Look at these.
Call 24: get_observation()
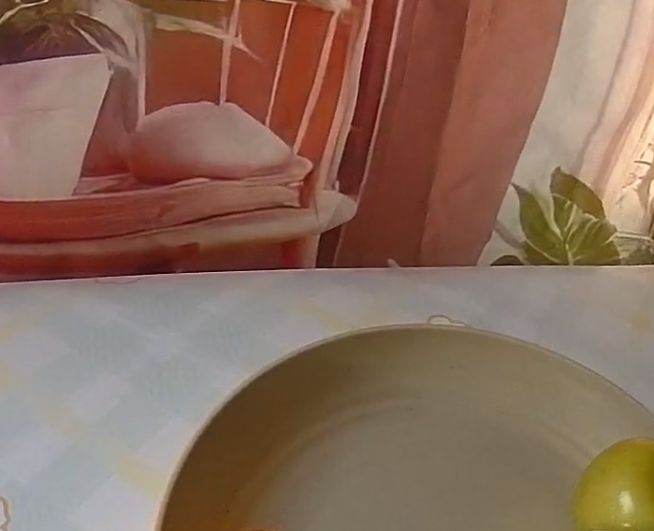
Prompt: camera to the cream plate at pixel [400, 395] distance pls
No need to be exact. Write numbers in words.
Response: twenty-four centimetres

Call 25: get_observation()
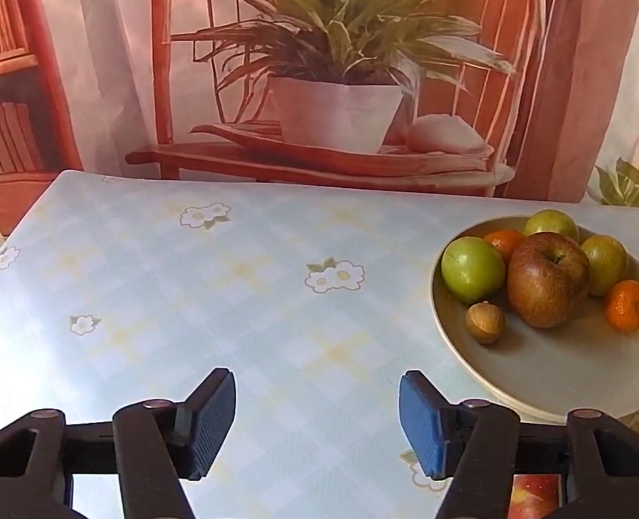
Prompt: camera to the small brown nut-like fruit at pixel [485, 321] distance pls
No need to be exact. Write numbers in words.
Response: thirty-two centimetres

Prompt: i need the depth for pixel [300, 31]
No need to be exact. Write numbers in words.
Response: forty-seven centimetres

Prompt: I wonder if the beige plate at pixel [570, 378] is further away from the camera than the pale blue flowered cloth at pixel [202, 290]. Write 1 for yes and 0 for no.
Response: 0

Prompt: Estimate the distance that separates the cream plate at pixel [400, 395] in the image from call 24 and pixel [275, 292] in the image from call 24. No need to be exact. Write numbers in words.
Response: nine centimetres

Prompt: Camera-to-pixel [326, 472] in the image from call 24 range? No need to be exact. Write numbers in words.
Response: twenty-two centimetres

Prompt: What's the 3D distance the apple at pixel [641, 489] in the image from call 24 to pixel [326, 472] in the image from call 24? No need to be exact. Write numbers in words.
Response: ten centimetres

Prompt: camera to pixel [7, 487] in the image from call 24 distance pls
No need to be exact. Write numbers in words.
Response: twenty centimetres

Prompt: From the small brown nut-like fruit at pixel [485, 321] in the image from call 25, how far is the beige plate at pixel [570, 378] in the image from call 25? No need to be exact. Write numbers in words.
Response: seven centimetres

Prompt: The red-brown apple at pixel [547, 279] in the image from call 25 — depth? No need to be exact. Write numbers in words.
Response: thirty centimetres

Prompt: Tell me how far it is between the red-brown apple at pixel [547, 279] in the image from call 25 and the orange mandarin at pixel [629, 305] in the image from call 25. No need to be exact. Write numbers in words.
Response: eight centimetres

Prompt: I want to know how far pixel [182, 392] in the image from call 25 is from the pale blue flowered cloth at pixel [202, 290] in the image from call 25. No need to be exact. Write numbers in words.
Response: nine centimetres

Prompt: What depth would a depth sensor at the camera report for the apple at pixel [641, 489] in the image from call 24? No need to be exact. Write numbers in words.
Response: nineteen centimetres

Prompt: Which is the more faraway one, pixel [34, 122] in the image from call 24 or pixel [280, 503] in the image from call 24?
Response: pixel [34, 122] in the image from call 24

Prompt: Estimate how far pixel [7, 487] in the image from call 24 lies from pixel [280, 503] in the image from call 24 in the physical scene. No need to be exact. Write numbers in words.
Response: nine centimetres

